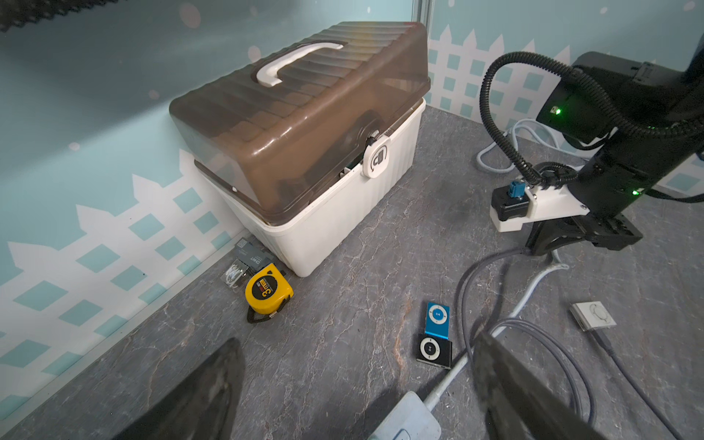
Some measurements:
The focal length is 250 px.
real distance point (290, 356) to point (168, 293): 10 inches.
viewer distance to point (444, 380): 11 inches.
camera-to-point (579, 180) distance: 11 inches.
line length point (434, 372) to point (515, 44): 23 inches.
point (441, 59) or point (168, 293) nearer camera: Point (168, 293).
point (290, 356)-point (515, 44) closer to camera: Point (290, 356).
point (434, 372) distance from lens: 11 inches.
